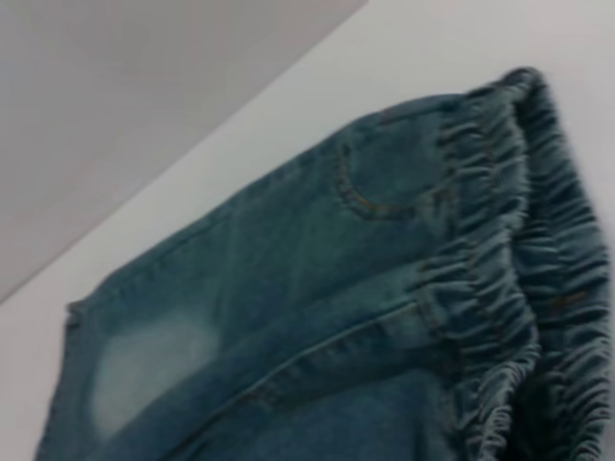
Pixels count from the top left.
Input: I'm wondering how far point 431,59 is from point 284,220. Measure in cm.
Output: 14.2 cm
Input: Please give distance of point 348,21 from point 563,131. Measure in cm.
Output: 23.1 cm
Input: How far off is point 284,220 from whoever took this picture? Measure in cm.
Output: 40.2 cm
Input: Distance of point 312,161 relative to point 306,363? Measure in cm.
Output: 15.3 cm
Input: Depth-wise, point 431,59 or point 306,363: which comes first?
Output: point 306,363
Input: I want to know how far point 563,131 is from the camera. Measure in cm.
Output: 28.0 cm
